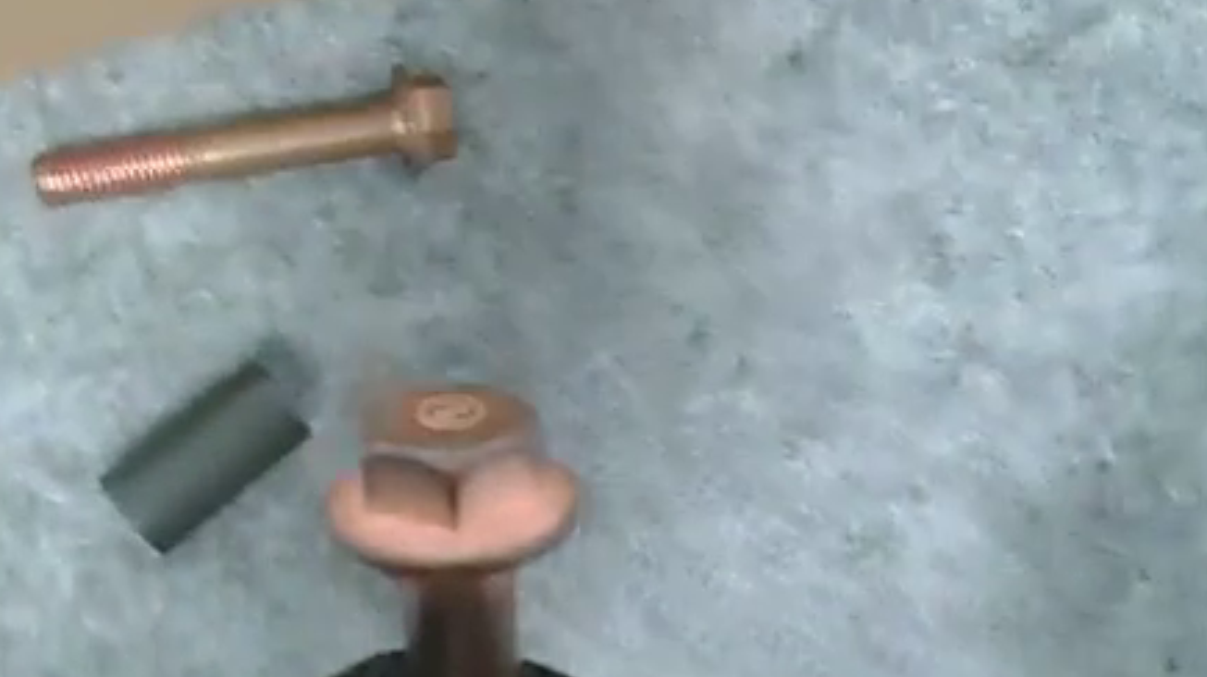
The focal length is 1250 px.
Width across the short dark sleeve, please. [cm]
Roughly 1.8 centimetres.
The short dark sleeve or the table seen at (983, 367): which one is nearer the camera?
Going with the short dark sleeve.
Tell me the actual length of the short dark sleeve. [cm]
Roughly 3.5 centimetres at its longest.
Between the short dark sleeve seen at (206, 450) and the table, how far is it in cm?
That's roughly 16.2 centimetres.
